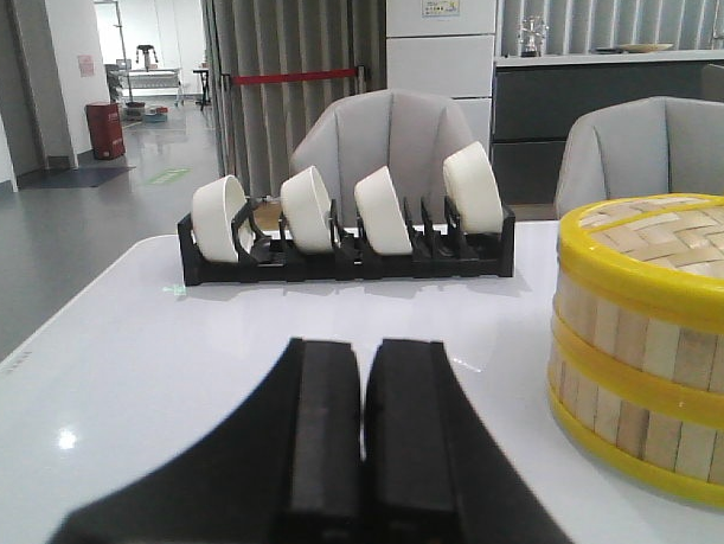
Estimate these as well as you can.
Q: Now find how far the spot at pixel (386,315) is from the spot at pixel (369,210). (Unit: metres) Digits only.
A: 0.14
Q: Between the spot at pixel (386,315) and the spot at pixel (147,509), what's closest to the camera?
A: spot at pixel (147,509)
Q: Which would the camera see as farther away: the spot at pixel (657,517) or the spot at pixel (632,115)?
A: spot at pixel (632,115)
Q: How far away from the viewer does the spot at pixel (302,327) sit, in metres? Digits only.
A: 0.60
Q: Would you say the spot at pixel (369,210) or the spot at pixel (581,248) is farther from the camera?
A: spot at pixel (369,210)
